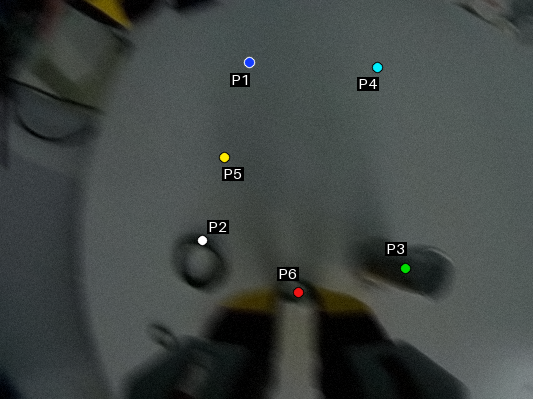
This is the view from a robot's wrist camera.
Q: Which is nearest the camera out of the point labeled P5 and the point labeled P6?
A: point labeled P6
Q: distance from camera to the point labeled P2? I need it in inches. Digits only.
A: 5.3
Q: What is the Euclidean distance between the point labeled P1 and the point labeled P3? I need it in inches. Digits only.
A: 7.3
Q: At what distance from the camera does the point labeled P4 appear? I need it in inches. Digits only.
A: 5.9
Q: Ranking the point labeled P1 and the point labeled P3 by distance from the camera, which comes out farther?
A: point labeled P1
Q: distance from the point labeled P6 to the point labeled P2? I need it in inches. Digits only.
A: 2.6
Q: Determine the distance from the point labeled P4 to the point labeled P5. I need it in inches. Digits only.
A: 5.9
